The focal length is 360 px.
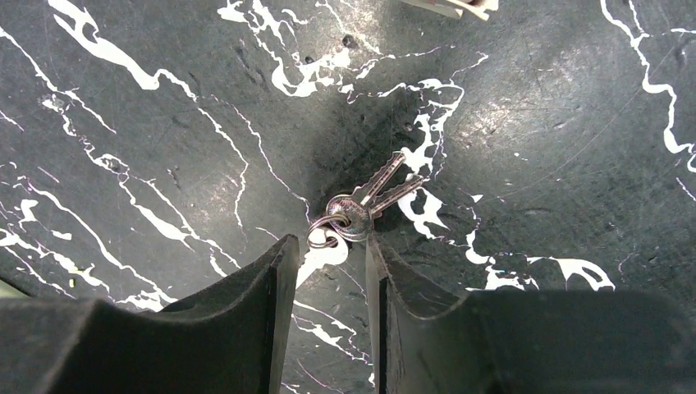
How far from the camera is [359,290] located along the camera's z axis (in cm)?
17.4

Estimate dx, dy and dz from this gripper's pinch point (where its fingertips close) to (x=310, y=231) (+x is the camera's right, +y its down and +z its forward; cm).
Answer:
(-0.9, -0.4, 0.9)

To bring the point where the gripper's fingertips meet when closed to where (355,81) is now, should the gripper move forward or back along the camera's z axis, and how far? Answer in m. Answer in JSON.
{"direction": "back", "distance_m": 0.018}

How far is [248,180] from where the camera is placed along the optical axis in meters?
0.157

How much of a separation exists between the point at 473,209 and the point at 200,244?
0.130 metres

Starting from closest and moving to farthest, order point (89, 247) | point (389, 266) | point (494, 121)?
point (389, 266), point (494, 121), point (89, 247)

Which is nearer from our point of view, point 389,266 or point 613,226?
point 389,266

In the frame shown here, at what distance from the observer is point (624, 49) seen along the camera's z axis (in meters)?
0.114

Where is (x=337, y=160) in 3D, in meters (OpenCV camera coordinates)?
(-0.004, -0.016, 0.146)

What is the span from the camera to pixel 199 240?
17.7 cm

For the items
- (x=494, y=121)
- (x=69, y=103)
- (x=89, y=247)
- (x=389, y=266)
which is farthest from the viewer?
(x=89, y=247)

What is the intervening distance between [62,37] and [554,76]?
0.188 metres

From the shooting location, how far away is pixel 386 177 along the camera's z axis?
144mm

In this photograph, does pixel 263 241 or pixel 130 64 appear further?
pixel 263 241

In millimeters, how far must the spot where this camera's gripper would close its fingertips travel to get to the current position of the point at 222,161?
59

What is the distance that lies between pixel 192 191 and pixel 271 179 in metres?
0.040

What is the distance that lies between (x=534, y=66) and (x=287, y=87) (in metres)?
0.088

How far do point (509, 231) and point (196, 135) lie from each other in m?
0.138

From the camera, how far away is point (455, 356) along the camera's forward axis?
0.144 ft

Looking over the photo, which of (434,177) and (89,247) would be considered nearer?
(434,177)

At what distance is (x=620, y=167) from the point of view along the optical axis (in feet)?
0.425

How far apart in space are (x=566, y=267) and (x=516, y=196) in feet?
0.136

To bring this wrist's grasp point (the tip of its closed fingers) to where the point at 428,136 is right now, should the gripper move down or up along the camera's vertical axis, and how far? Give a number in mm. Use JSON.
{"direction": "up", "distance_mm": 42}

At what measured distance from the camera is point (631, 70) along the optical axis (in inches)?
4.56

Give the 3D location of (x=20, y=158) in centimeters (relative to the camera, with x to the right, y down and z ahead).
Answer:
(-16.0, -2.1, 17.2)

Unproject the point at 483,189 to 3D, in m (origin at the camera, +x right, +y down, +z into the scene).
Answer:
(0.054, -0.005, 0.142)

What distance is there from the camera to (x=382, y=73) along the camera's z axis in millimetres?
128
